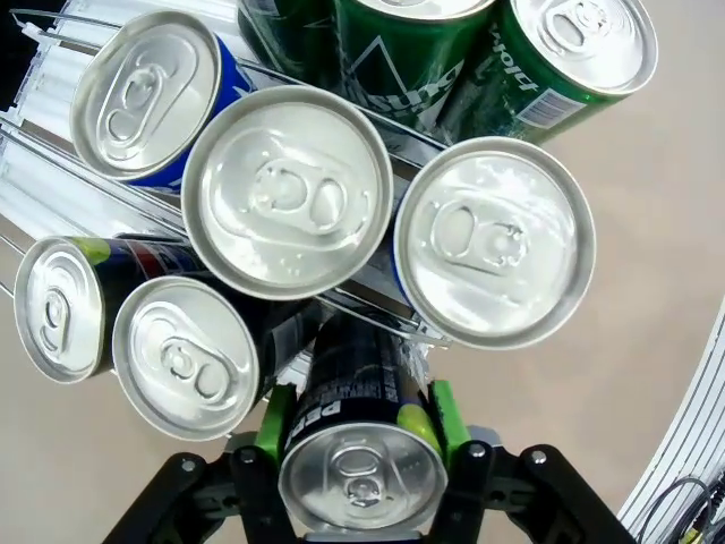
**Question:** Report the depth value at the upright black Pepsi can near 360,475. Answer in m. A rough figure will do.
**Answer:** approx. 0.10 meters

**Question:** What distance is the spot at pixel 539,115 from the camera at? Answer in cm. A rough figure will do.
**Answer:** approx. 12 centimeters

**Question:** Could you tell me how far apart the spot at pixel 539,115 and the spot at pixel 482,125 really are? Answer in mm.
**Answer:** approx. 42 millimeters

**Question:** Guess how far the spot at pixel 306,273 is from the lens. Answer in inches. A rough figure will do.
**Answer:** approx. 4 inches

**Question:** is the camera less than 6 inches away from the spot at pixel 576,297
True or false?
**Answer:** true

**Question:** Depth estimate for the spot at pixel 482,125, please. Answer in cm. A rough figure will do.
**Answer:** approx. 16 centimeters

